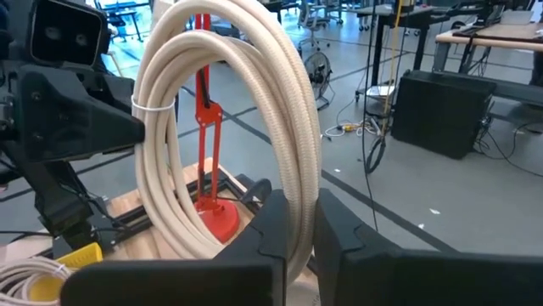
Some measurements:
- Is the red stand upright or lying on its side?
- The red stand is upright.
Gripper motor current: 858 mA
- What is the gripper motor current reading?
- 858 mA
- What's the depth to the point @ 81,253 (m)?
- 0.558 m.
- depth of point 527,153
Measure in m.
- 2.170 m.
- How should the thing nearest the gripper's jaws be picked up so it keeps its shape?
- Grip all the loops together, gently.
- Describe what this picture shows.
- A black gripper is at a large coil of cream braided hose or cable, with a red stand behind it and a workshop-like room with desks and chairs beyond.
